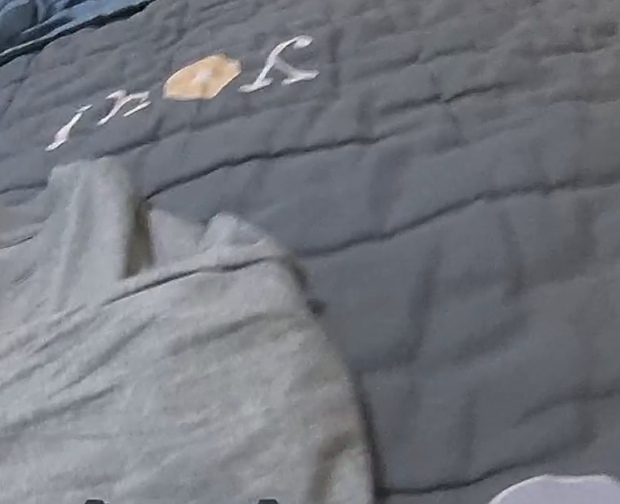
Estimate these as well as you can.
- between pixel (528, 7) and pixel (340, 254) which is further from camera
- pixel (528, 7)
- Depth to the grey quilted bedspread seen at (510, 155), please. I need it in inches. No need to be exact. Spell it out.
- twelve inches
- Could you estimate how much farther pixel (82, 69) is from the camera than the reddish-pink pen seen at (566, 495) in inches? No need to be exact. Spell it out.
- no reddish-pink pen in this image
